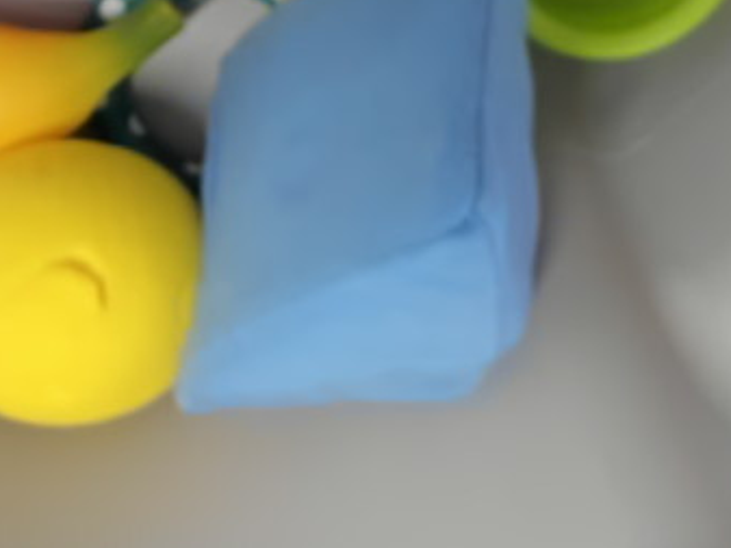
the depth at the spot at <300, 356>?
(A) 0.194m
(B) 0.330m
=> A
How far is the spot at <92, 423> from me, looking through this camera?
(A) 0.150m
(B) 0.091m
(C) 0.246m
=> C
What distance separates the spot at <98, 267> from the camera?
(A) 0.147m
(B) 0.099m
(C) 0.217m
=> C
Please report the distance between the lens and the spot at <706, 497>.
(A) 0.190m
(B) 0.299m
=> A
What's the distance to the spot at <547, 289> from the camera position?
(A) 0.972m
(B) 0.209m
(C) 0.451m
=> B
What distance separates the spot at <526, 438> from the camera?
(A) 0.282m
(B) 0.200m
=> B
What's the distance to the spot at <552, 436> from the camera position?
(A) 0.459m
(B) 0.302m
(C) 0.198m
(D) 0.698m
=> C
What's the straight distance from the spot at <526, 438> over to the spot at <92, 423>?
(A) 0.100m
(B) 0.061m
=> A
